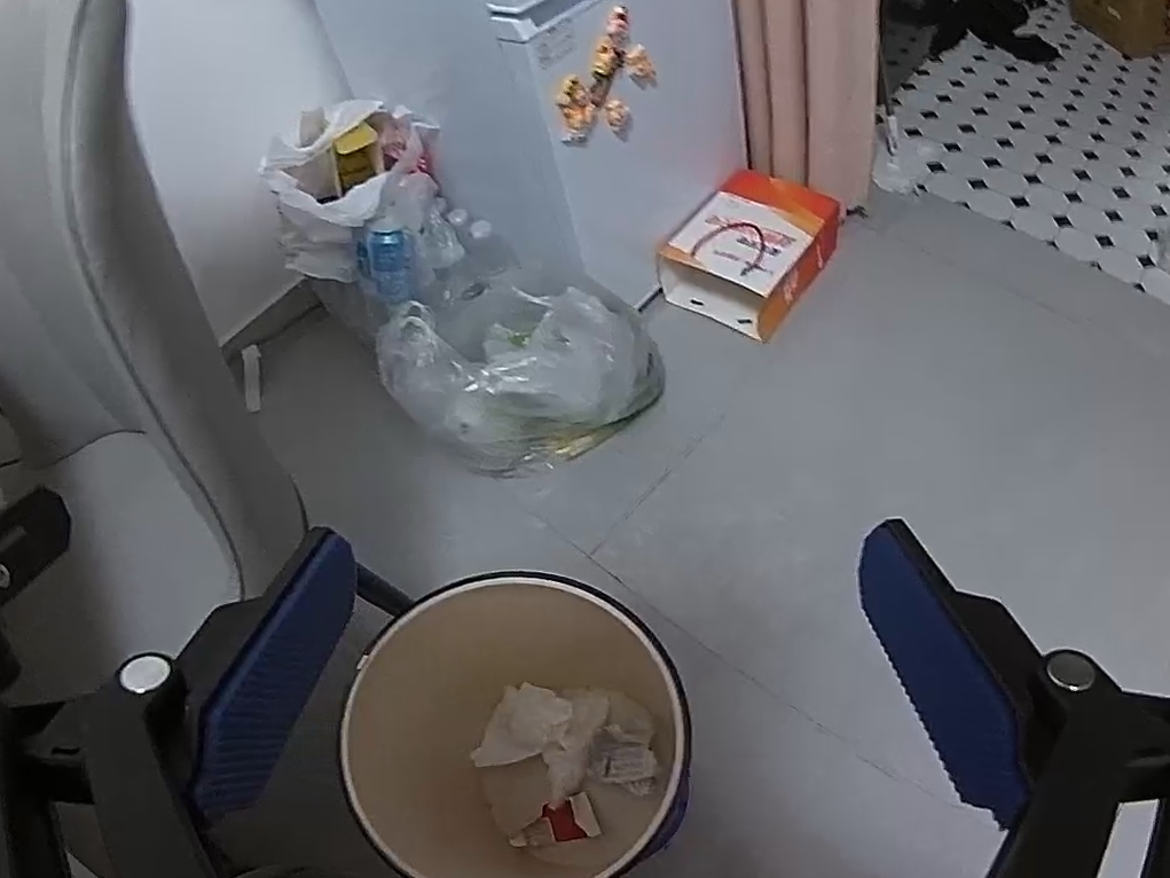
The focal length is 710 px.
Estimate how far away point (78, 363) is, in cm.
57.8
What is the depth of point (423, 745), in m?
0.512
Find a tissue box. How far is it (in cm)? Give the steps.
Location: (753, 249)
Opposite edges: (698, 211), (805, 291)
Apparent size = √((805 − 698)² + (291 − 211)²) = 134 px
Physical size ≈ 22.7 cm
Depth = focal length × physical size / apparent size = 710 × 22.7 / 134 = 120.3 cm
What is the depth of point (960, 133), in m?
1.434
